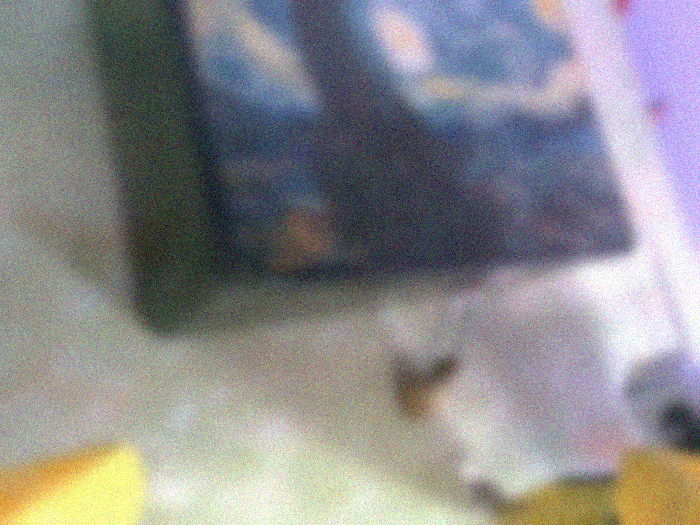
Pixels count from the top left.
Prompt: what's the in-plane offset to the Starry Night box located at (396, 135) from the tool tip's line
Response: Right by 5 millimetres; up by 40 millimetres

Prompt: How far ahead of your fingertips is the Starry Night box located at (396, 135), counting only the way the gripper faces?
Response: 98 millimetres

